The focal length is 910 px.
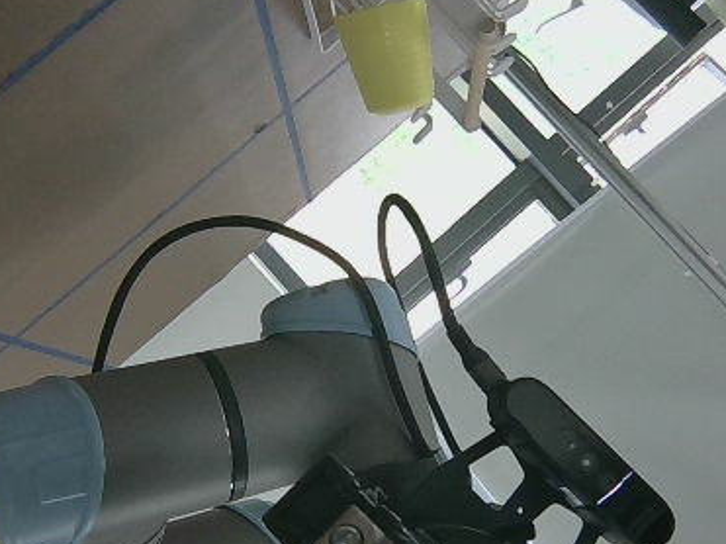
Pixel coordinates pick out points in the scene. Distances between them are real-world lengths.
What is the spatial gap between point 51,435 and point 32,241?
47.9 cm

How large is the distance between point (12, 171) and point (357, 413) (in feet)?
1.282

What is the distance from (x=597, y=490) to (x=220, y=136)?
0.688m

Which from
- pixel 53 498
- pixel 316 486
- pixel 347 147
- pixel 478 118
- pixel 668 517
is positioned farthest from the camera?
pixel 347 147

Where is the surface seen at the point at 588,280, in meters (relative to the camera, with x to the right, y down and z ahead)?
(0.668, 0.026, 2.692)

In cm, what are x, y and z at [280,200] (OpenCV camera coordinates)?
(-11.7, -10.1, 131.8)

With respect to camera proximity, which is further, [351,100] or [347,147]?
[347,147]

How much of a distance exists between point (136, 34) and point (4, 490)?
16.01 inches

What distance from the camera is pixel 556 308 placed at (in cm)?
267.3

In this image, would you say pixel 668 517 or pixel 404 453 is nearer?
pixel 668 517

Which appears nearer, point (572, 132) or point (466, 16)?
point (466, 16)

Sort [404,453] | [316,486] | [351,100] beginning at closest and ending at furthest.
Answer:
[316,486], [404,453], [351,100]

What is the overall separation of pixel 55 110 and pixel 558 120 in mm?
908

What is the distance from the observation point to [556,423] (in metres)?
0.381

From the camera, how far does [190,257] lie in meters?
1.222

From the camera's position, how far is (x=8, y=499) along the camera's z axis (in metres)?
0.394

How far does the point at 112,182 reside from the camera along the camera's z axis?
87.2 cm

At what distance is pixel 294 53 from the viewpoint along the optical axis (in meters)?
0.941

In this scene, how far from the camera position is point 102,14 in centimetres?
64.8

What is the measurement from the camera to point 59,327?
107.0cm

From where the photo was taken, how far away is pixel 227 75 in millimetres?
869

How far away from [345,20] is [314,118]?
408 mm

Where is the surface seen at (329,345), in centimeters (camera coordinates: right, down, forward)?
(-1.8, 4.0, 49.2)
